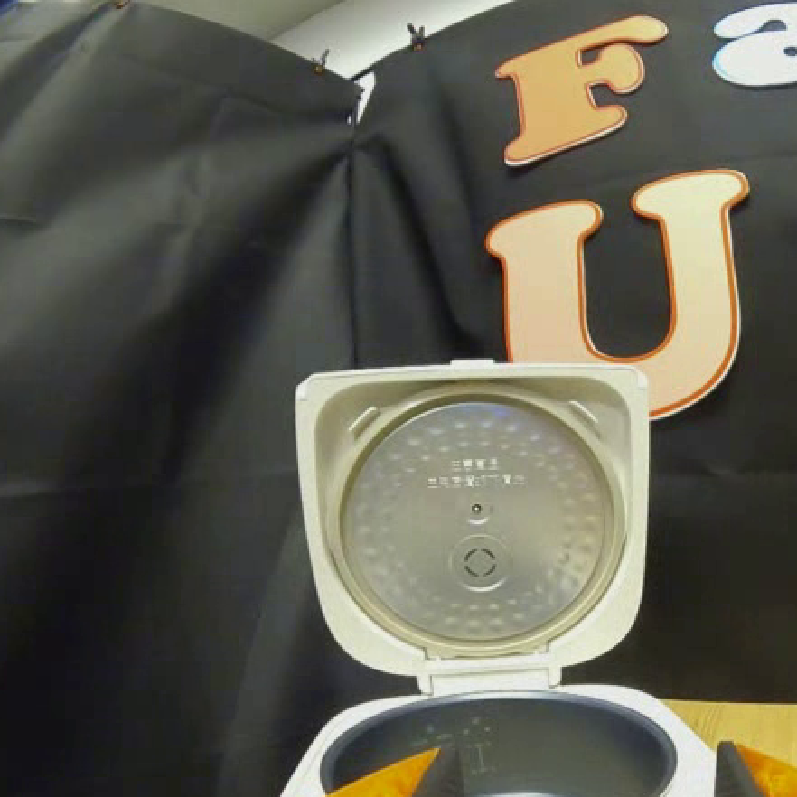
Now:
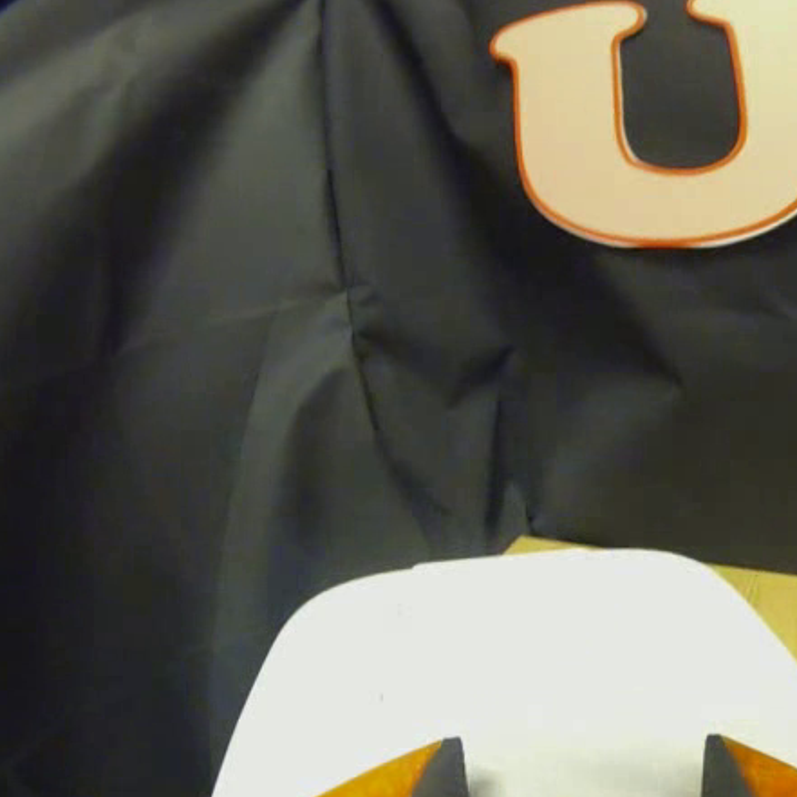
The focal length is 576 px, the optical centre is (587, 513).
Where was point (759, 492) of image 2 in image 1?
[711, 621]
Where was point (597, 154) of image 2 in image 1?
[567, 348]
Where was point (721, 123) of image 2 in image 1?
[658, 312]
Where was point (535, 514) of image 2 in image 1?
hidden
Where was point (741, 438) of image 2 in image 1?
[690, 575]
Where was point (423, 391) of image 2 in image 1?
hidden
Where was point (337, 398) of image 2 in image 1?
hidden
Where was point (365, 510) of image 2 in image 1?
hidden
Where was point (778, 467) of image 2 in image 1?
[723, 598]
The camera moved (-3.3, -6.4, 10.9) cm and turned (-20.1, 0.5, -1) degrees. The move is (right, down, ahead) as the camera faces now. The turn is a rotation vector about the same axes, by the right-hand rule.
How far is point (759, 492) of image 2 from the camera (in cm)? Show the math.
In image 1: (711, 621)
Lens distortion: too large to triangulate
Depth ≈ 55.7 cm
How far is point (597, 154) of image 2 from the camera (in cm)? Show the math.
In image 1: (567, 348)
Lens distortion: too large to triangulate
Depth ≈ 43.7 cm
